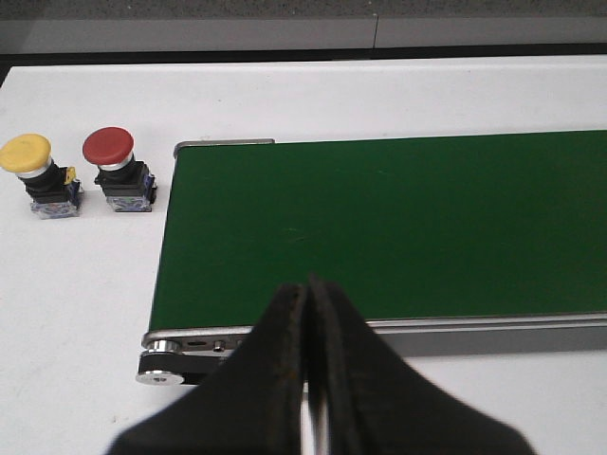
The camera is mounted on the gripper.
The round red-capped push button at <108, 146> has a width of 3.7 cm.
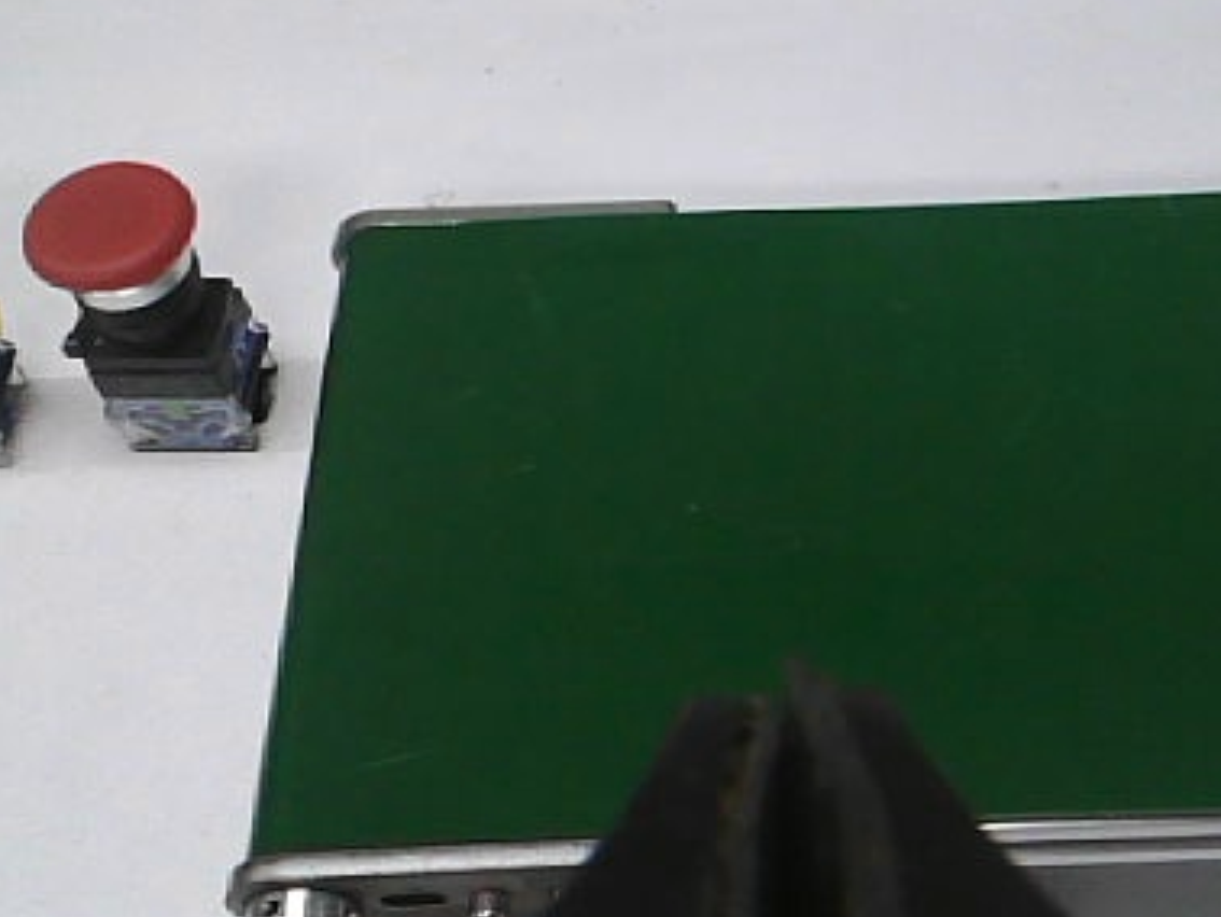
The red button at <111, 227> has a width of 3.7 cm.
